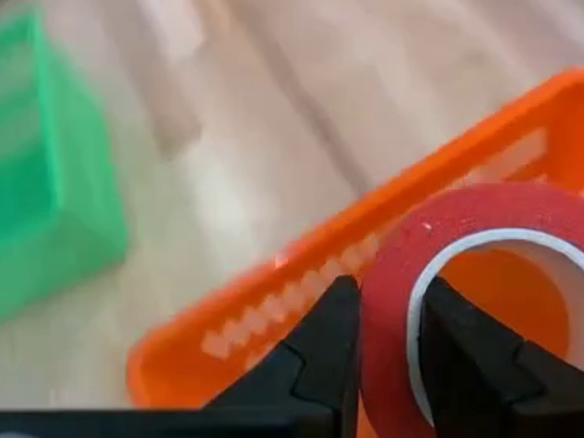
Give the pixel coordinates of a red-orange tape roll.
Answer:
(523, 307)

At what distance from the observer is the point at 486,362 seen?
0.067m

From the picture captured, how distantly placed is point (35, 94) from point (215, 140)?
87mm

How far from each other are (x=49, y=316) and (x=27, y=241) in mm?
60

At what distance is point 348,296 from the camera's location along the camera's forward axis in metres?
0.093

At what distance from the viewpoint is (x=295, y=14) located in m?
0.253

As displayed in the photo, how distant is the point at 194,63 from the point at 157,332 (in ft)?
0.536

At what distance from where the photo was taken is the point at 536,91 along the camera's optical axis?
128mm

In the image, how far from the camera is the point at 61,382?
0.739ft

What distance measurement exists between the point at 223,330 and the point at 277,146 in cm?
10.0

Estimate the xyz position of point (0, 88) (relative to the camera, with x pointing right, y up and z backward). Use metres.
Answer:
(-0.132, 0.060, -0.247)

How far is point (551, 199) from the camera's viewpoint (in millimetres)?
97

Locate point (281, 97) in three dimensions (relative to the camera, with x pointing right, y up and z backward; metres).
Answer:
(-0.004, 0.056, -0.236)

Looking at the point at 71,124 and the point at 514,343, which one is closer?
the point at 514,343

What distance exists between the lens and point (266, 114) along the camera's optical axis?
0.774 feet

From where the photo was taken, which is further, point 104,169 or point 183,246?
point 104,169

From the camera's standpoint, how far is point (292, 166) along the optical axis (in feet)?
0.721

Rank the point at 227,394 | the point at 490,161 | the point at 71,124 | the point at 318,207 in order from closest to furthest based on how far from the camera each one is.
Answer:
the point at 227,394 → the point at 490,161 → the point at 318,207 → the point at 71,124
